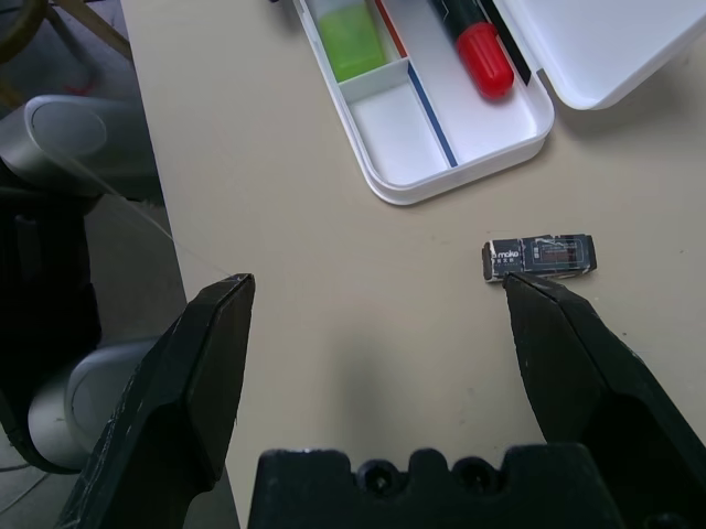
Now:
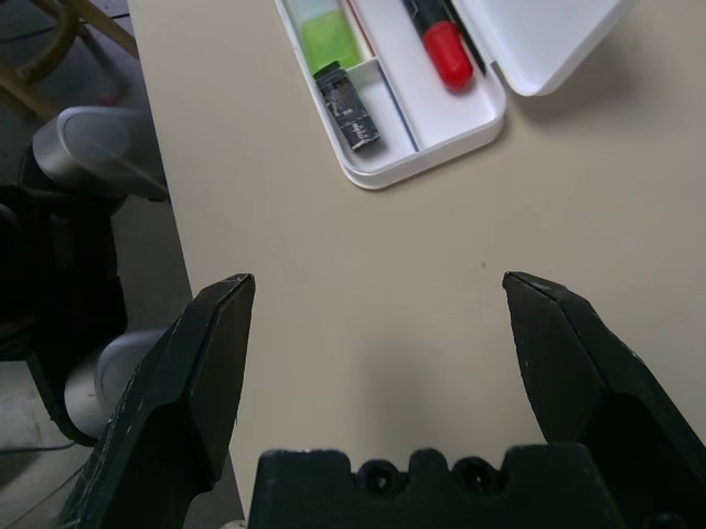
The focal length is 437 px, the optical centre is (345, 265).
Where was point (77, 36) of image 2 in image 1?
[45, 19]
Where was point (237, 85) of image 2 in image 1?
[244, 81]
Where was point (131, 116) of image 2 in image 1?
[108, 108]
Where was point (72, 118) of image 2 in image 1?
[41, 108]
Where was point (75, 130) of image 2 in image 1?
[45, 121]
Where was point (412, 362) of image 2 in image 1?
[447, 404]
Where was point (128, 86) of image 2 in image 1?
[100, 75]
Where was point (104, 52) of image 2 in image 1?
[74, 37]
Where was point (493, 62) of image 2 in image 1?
[539, 70]
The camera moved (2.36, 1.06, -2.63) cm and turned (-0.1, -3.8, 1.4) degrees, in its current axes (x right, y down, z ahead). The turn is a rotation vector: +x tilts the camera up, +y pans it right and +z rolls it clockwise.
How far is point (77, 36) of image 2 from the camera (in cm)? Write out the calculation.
In image 1: (45, 19)
Lens distortion: small
Corrected for the turn = (45, 19) rotated by (0.1, 3.8, -1.4) degrees = (80, 35)
Disparity in x = 80 - 77 = 3 px, too small to triangulate
Estimated depth ~ 146.3 cm
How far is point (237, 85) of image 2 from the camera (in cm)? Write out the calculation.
In image 1: (244, 81)
Lens distortion: small
Corrected for the turn = (244, 81) rotated by (0.1, 3.8, -1.4) degrees = (270, 85)
Disparity in x = 270 - 237 = 33 px
Pixels from centre = 270 - 345 = -75 px
Depth = (focal length * move right - pixels from centre * move ahead) / disparity = (437 * 2.36 - (-75) * (-2.63)) / 33 = (1031.32 - 197.25) / 33 = 834.07 / 33 = 25.3 cm
